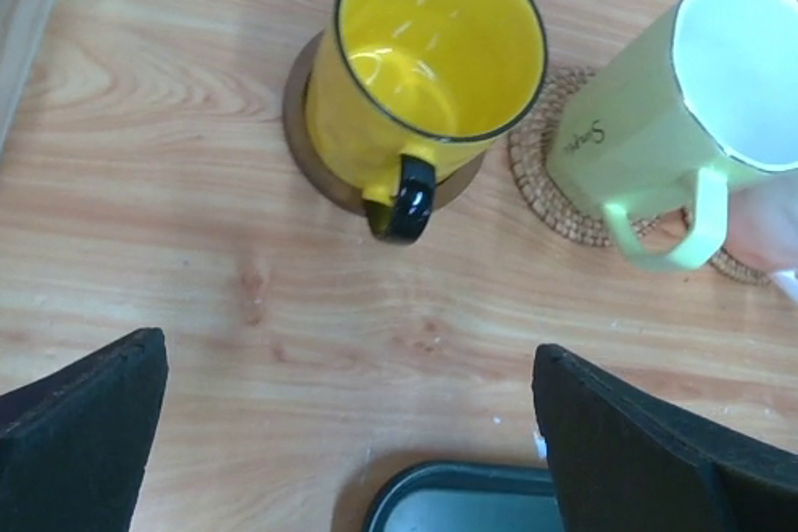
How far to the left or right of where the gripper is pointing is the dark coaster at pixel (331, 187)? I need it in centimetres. 1.2 cm left
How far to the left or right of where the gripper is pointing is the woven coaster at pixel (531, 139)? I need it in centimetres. 9.6 cm right
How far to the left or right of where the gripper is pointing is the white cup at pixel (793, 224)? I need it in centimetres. 22.0 cm right
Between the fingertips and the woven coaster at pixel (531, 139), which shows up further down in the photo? the fingertips
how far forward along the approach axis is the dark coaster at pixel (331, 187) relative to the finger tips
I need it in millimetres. 150 mm
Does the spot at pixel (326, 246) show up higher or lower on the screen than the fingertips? higher
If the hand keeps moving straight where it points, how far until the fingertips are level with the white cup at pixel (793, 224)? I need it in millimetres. 143 mm
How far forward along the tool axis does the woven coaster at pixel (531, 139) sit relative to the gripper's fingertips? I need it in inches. 7.9 in
